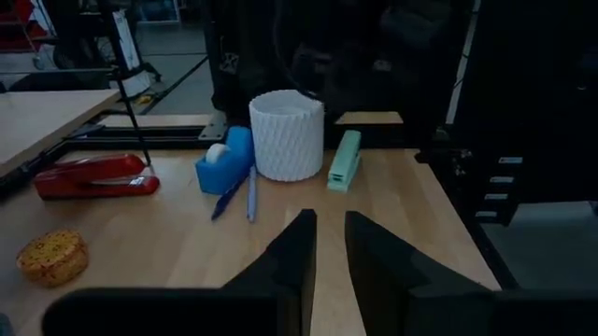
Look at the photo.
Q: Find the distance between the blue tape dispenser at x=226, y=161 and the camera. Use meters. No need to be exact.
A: 0.48 m
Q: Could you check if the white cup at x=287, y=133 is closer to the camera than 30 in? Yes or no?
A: yes
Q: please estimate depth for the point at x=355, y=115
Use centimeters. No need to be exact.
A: 71 cm
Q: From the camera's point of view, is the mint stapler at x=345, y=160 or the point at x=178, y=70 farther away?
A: the point at x=178, y=70
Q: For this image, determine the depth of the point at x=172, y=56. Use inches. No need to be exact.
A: 153 in
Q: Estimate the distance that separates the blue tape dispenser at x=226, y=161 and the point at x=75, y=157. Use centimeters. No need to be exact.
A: 37 cm
